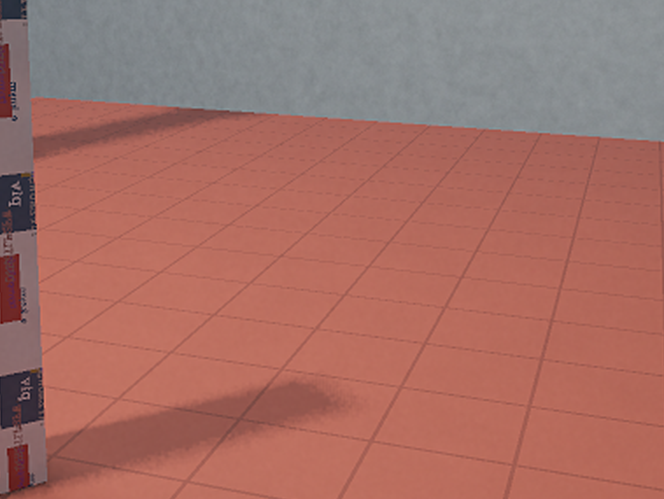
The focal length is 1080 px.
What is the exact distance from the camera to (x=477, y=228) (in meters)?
0.789

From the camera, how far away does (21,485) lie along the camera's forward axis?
1.340 ft

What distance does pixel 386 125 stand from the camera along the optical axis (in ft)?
3.888

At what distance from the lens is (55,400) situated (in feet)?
1.595

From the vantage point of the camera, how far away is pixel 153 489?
0.414 metres

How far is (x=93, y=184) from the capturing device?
884mm
